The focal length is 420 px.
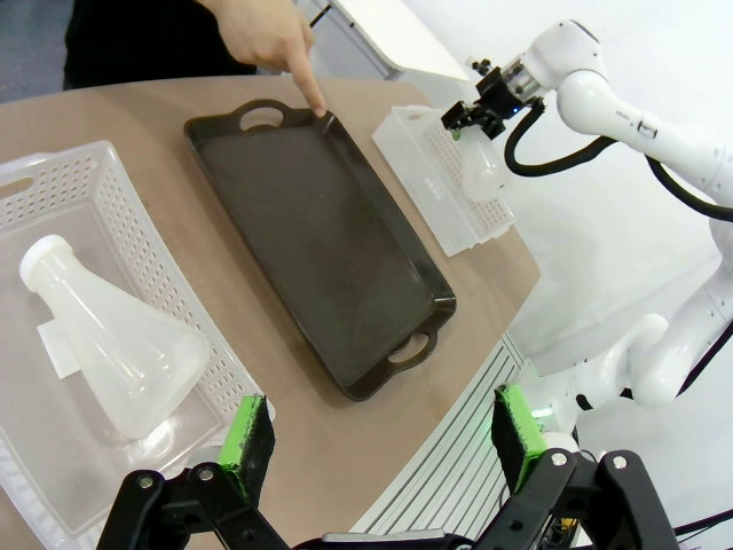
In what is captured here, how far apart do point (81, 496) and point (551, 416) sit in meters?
0.911

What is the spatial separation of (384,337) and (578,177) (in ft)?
4.034

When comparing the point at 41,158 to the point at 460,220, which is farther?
the point at 460,220

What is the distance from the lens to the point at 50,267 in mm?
257

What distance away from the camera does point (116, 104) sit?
41.0cm

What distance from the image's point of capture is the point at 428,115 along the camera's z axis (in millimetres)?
810

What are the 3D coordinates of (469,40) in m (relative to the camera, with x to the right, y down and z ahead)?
(0.420, -0.978, 1.464)

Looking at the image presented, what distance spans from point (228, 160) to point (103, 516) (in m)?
0.420

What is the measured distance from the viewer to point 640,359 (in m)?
0.676

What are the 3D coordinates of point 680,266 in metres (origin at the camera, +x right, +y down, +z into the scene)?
(1.149, -0.052, 1.208)

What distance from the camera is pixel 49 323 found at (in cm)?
28.0

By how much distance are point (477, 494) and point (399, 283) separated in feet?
1.476

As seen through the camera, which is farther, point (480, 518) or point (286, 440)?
point (480, 518)

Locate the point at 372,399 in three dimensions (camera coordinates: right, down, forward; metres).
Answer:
(0.008, 0.141, 0.481)

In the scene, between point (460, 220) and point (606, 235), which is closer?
point (460, 220)

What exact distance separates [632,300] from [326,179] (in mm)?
1347

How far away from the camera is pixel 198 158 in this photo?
434mm

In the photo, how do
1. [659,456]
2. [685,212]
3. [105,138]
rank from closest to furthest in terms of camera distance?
[105,138] < [685,212] < [659,456]

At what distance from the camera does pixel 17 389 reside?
0.241 meters

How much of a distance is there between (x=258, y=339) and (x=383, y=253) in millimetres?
255

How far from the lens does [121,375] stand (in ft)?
0.803

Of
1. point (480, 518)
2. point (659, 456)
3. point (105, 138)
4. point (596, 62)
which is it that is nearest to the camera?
point (105, 138)

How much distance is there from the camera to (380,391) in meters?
0.495
